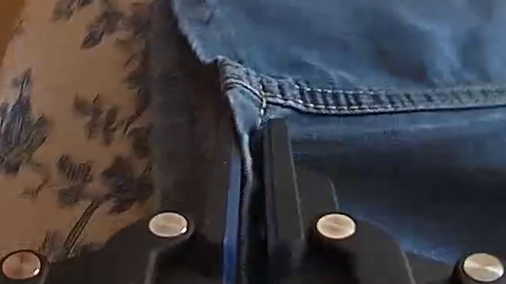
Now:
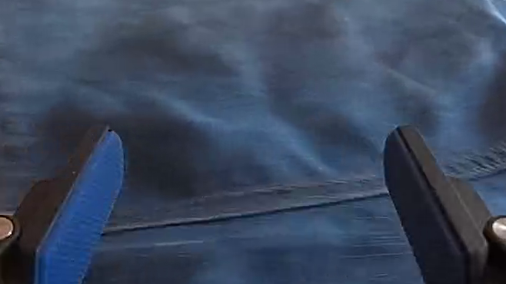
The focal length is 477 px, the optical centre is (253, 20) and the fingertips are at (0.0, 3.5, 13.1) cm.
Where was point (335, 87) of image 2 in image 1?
out of view
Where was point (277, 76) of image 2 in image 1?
out of view
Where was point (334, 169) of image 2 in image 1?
out of view
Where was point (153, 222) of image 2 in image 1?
[400, 107]
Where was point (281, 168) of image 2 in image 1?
[498, 70]
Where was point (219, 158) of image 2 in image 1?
[444, 56]
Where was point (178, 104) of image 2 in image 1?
[393, 5]
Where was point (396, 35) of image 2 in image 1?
out of view
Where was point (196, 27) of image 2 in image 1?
out of view
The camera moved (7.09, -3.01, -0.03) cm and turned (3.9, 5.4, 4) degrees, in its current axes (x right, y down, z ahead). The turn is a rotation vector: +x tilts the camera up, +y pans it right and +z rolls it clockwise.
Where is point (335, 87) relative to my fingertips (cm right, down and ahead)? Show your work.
Same point in image 1: out of view, so can't triangulate
Depth by eye ≈ 20.7 cm
Right of the camera = (x − centre x) × depth / focal length = (335 − 253) × 20.7 / 477 = 3.6 cm
Down from the camera = (y − centre y) × depth / focal length = (87 − 20) × 20.7 / 477 = 2.9 cm
From the fingertips = (right, down, depth) − fingertips = (3.6, 2.9, 20.7) − (0.0, 3.5, 13.1) = (3.6, -0.6, 7.6) cm
Between the fingers? no
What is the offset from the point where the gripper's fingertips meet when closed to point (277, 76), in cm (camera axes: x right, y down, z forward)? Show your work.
Same point in image 1: out of view, so can't triangulate
Depth by eye ≈ 20.9 cm
Right of the camera = (x − centre x) × depth / focal length = (277 − 253) × 20.9 / 477 = 1.1 cm
Down from the camera = (y − centre y) × depth / focal length = (76 − 20) × 20.9 / 477 = 2.5 cm
From the fingertips = (right, down, depth) − fingertips = (1.1, 2.5, 20.9) − (0.0, 3.5, 13.1) = (1.1, -1.0, 7.8) cm
Between the fingers? no
